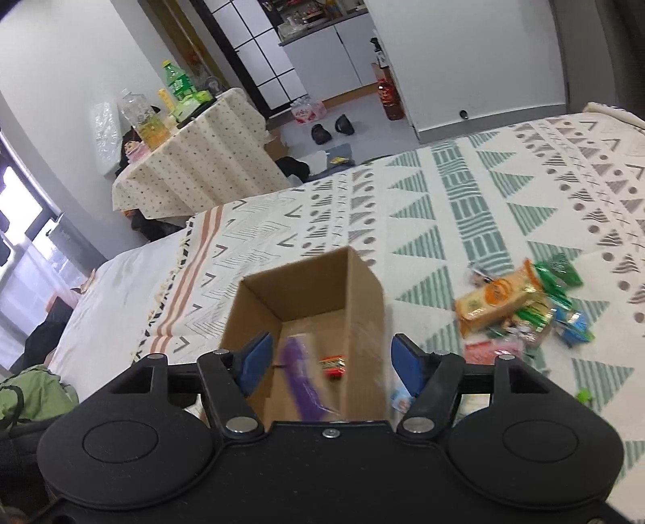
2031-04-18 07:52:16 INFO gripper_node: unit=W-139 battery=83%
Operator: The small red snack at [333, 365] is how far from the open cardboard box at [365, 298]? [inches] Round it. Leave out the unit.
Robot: 3
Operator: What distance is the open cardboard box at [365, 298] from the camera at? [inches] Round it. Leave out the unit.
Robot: 11
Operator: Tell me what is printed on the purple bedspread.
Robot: The bedspread isn't purple; it's mostly white, with green triangles and dark geometric patterns.
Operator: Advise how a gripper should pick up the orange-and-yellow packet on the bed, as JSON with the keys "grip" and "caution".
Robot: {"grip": "close gently across the narrow middle of the packet", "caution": "avoid squeezing hard, as the contents may crush"}
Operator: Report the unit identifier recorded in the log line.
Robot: W-139
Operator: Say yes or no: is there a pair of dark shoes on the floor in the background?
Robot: Yes, there is.
